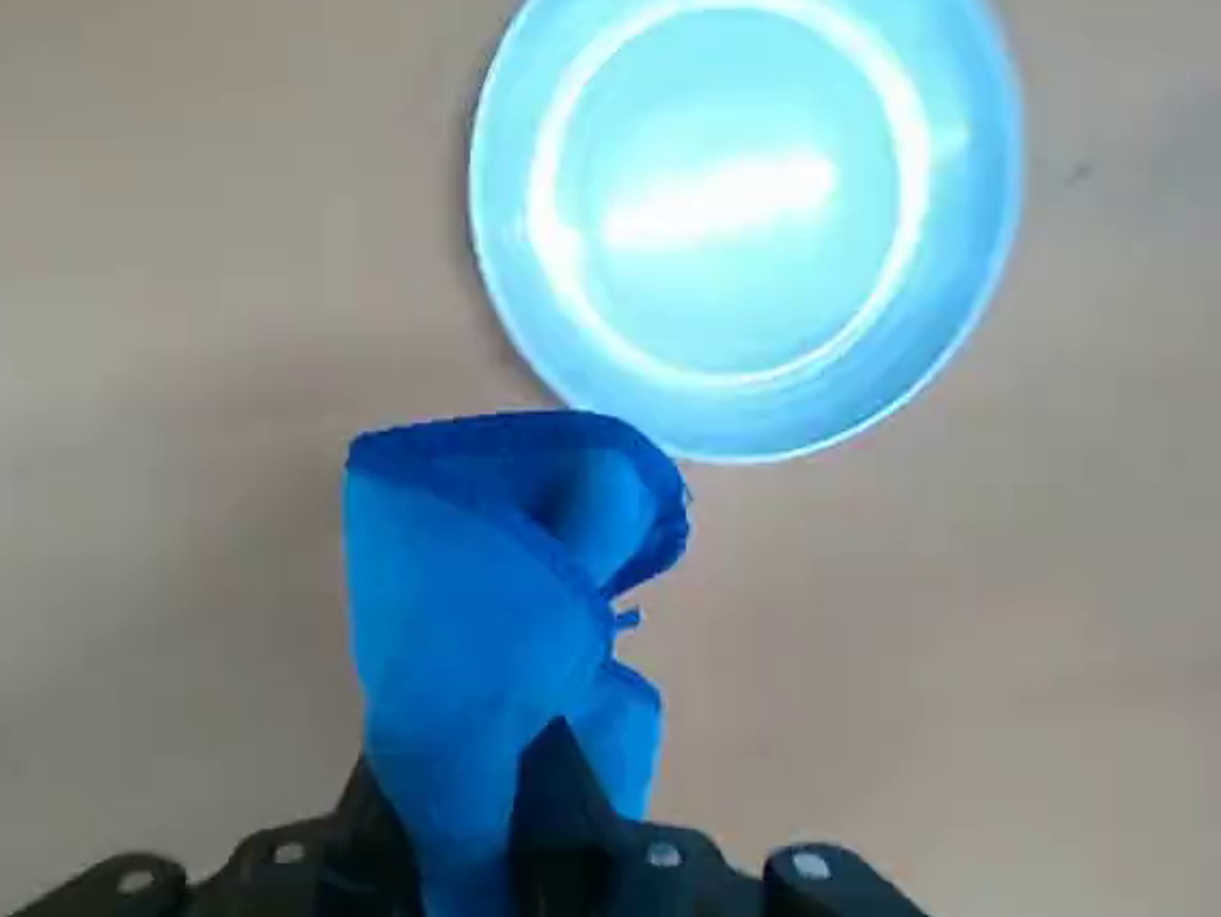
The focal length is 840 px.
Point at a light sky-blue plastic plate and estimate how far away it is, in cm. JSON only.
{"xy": [743, 171], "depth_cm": 31.0}
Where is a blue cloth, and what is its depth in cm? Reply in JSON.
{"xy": [456, 546], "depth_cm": 12.7}
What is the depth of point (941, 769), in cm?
37.6
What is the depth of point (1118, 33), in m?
0.315
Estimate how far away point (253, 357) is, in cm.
31.8
